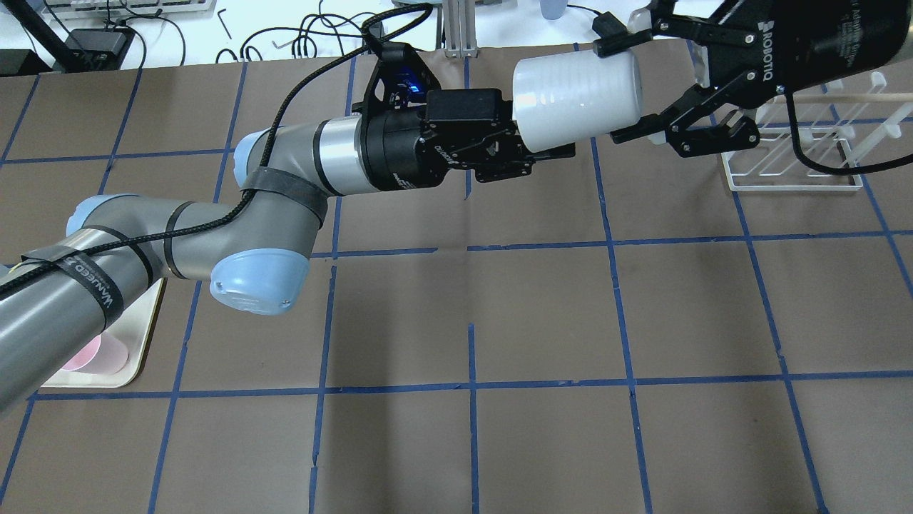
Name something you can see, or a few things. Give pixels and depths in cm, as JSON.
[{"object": "black allen key", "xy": [219, 13], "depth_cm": 129.0}, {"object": "aluminium frame post", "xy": [460, 19], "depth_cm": 97.9}, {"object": "blue cup on desk", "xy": [552, 10], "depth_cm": 119.0}]
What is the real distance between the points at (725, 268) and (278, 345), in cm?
76.1
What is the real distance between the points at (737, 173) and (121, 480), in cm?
114.4
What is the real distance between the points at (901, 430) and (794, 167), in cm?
45.5
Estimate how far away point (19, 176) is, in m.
1.00
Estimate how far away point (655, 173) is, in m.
0.93
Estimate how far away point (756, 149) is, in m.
0.94
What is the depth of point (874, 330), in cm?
79.4
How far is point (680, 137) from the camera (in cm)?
38.1
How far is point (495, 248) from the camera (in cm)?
88.1
